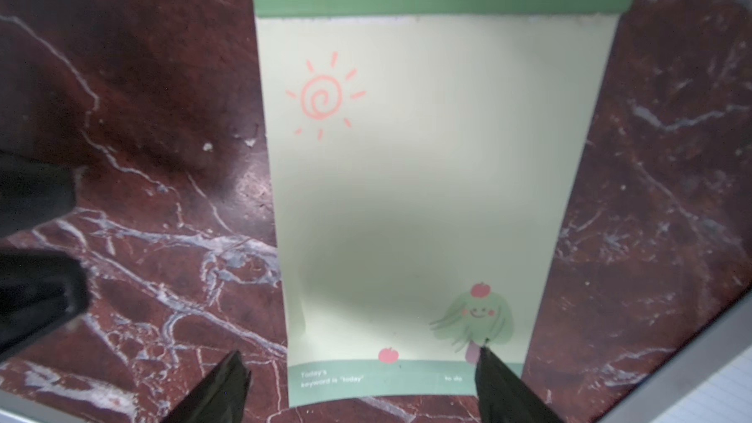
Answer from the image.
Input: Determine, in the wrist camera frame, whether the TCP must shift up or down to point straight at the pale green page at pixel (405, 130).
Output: Nudge it up.
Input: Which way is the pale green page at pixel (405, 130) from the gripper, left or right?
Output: The pale green page at pixel (405, 130)? right.
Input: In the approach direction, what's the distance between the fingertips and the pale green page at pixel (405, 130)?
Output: 1.8 centimetres ahead.
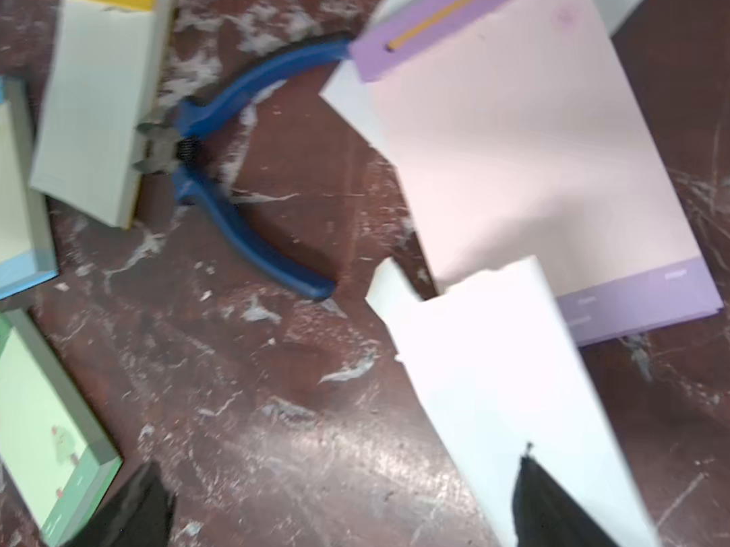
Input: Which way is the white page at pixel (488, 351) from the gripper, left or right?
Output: The white page at pixel (488, 351)? right.
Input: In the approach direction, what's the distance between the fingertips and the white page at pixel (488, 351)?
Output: 7.8 centimetres ahead.
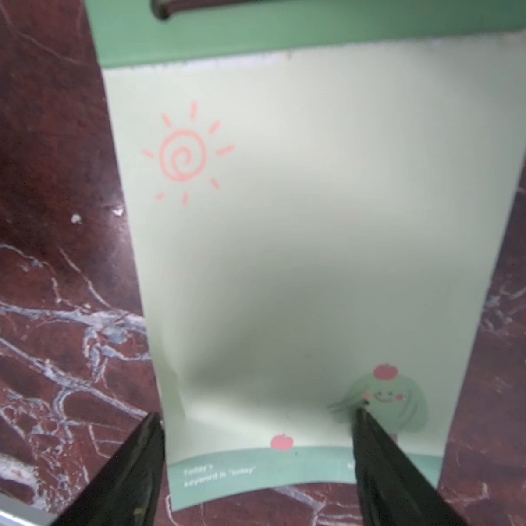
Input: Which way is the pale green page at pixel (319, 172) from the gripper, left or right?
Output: The pale green page at pixel (319, 172)? right.
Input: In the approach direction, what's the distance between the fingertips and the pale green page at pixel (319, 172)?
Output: 0.7 centimetres ahead.
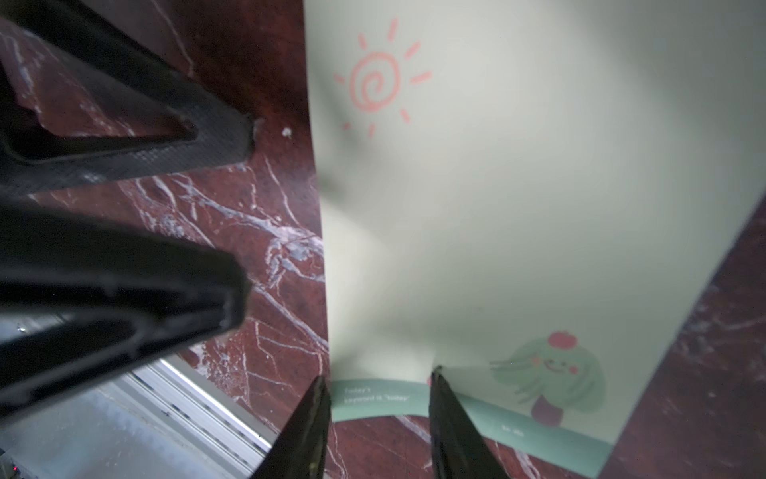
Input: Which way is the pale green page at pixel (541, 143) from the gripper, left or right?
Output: The pale green page at pixel (541, 143)? right.
